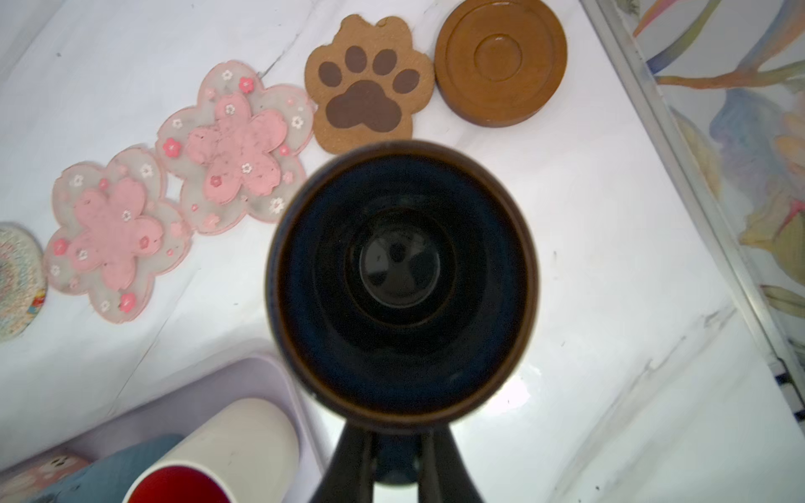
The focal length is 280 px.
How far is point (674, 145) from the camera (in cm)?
27.5
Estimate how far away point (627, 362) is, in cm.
22.6
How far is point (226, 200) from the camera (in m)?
0.262
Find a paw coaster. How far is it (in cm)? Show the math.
Position in the image: (367, 74)
Opposite edges: (307, 91), (433, 68)
Size in the image = sqrt((433 - 307)**2 + (91 - 68)**2) = 128 px
Actual size ~ 11.4 cm
Depth = focal length * actual size / size in the image = 280 * 11.4 / 128 = 24.9 cm
